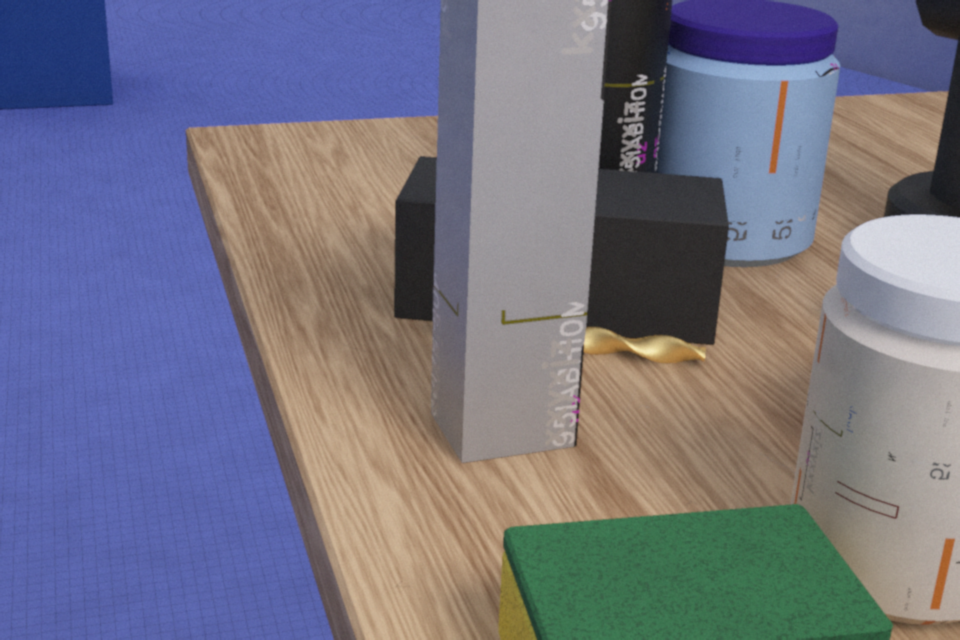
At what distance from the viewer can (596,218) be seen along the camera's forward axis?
52.1cm

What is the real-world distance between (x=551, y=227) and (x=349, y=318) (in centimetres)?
15.4

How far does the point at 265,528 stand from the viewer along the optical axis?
63.78 inches

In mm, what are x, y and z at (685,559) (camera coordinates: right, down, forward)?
(53, 62, 339)

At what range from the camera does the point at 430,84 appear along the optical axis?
3.580 metres

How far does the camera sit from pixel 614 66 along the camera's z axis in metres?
0.567

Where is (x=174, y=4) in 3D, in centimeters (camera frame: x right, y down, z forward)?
(-102.3, -105.6, 440.4)

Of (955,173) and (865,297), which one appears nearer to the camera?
(865,297)

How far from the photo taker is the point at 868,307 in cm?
34.8

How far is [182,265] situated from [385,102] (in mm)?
1169

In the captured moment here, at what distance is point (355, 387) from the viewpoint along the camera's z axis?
0.494 m

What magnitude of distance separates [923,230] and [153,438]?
1.558 meters

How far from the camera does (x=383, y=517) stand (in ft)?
1.362

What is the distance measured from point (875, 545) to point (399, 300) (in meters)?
0.243

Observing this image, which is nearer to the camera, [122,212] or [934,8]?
[934,8]

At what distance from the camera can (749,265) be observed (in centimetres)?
61.6

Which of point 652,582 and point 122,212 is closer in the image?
point 652,582
